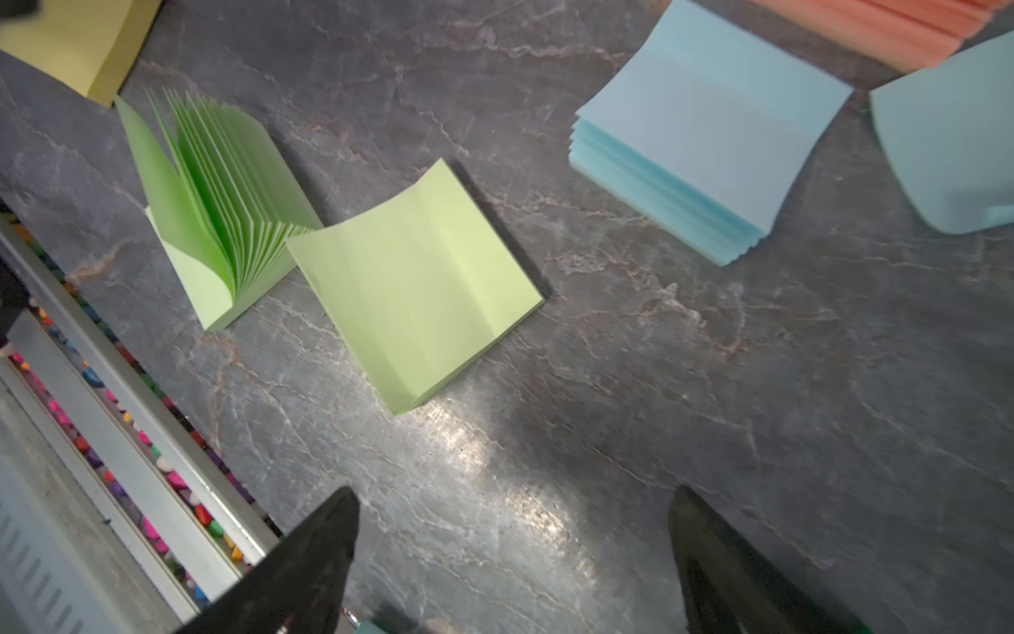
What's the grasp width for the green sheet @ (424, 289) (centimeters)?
~7.5 centimeters
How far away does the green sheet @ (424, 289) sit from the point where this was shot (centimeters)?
~15.2 centimeters
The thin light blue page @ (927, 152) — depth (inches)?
~5.3 inches
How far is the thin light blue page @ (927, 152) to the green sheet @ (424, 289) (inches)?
~8.0 inches
